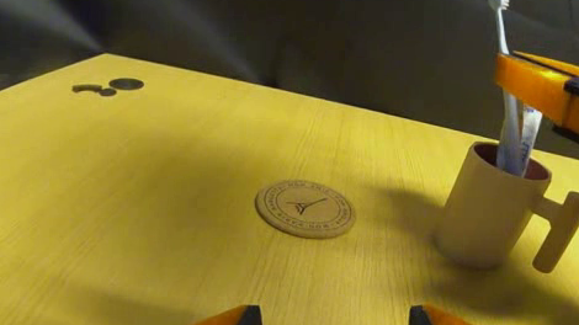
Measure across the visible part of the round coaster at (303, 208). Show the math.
Real size ≈ 9.6 cm
Opposite edges: (255, 199), (353, 219)
Size in the image = √((353 - 255)² + (219 - 199)²) = 100 px
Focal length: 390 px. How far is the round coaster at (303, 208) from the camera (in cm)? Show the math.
Depth = focal length × real size / size in the image = 390 × 9.6 / 100 = 37.4 cm
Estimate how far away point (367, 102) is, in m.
0.65
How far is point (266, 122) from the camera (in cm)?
52.1
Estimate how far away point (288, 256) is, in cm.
30.3
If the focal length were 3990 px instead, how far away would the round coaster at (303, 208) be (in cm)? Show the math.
Depth = focal length × real size / size in the image = 3990 × 9.6 / 100 = 383.0 cm
